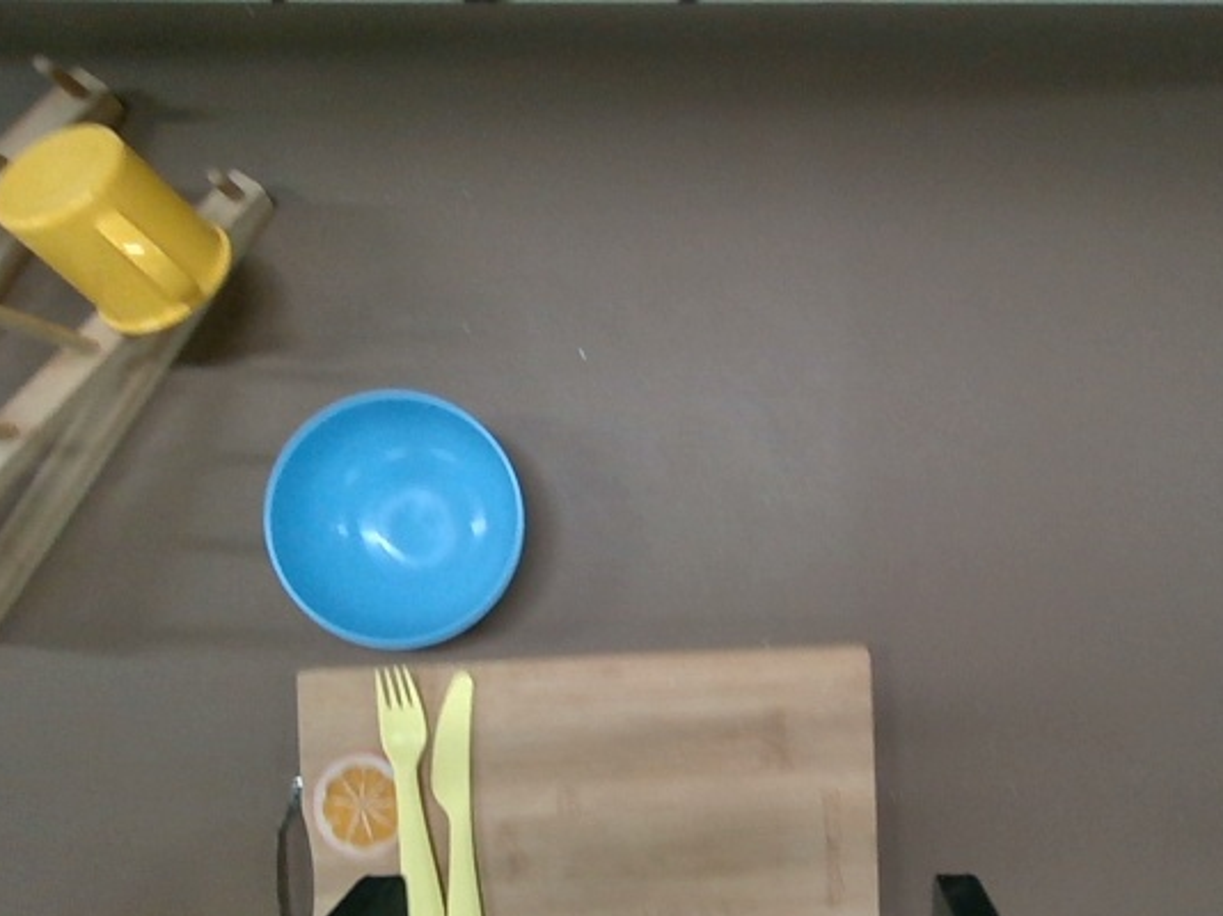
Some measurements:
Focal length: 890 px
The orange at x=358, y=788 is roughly 5 cm across.
